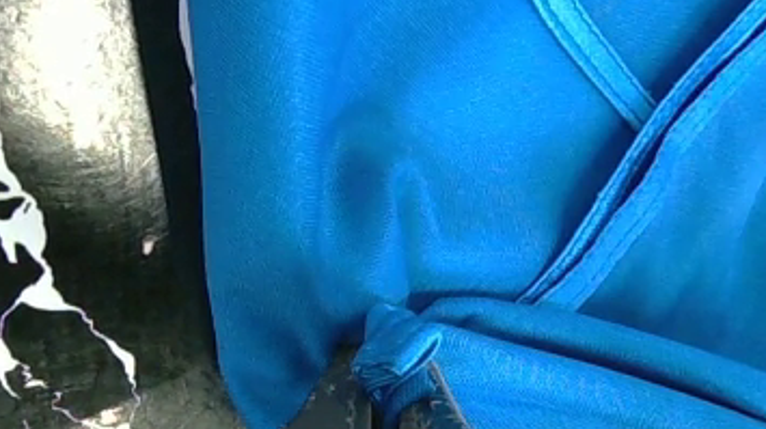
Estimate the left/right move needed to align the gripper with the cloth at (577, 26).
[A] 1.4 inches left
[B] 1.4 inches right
[B] 1.4 inches right
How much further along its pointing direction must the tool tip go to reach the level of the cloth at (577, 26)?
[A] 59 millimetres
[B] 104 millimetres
[A] 59 millimetres
